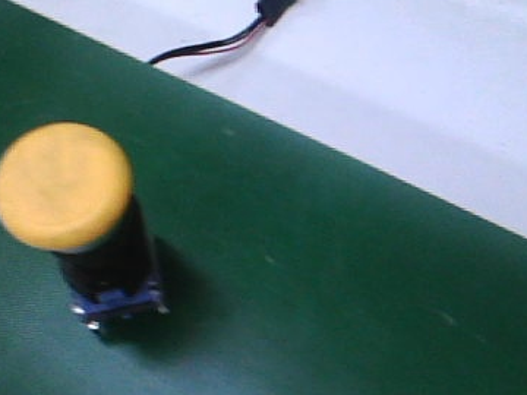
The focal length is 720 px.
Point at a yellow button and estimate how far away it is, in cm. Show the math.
Pixel: (63, 179)
Edge pixels: (62, 123), (62, 250)
Size in pixels = 250 - 123 = 127 px
Actual size ≈ 3.0 cm
Depth = focal length * actual size / size in pixels = 720 * 3.0 / 127 = 17.0 cm
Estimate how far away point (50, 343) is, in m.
0.254
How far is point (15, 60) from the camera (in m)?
0.308
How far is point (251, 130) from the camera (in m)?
0.278
